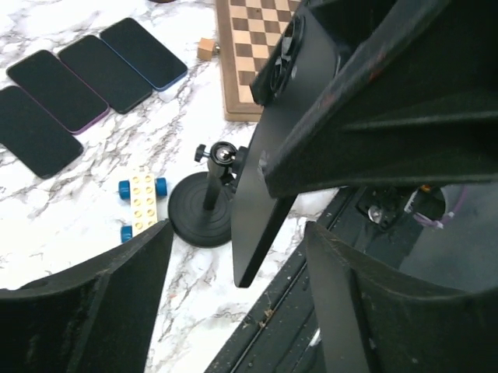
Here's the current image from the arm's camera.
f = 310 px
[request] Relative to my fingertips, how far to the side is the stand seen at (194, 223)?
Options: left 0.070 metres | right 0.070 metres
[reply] left 0.070 metres
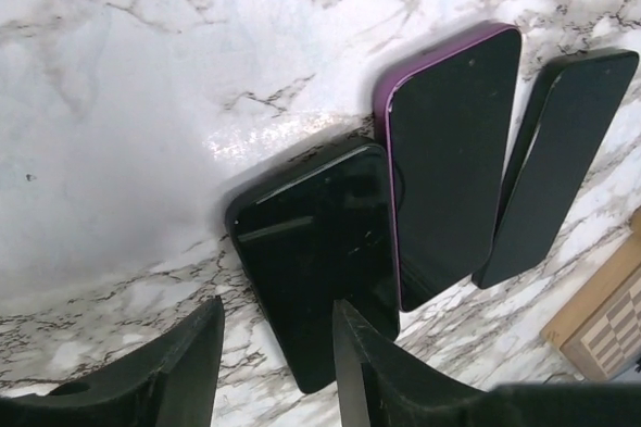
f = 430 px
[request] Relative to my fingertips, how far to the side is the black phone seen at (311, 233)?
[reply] Right 0.013 metres.
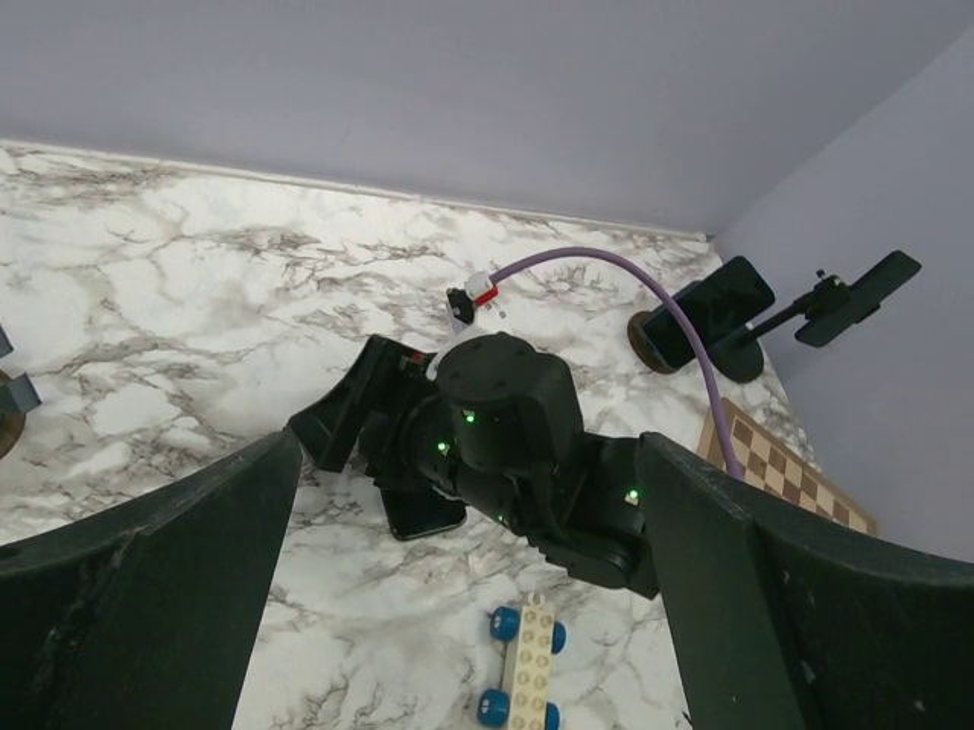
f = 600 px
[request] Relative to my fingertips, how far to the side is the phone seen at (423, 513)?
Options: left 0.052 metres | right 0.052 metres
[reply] left 0.052 metres
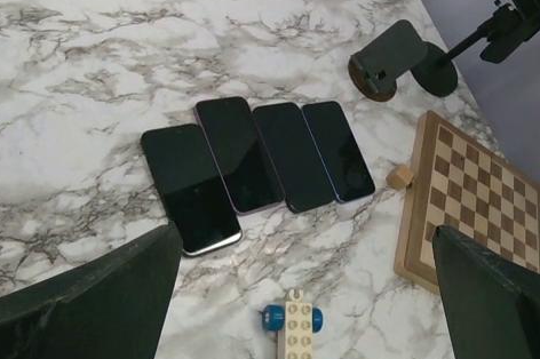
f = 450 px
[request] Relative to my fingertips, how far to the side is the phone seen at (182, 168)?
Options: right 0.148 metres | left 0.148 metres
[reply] left 0.148 metres
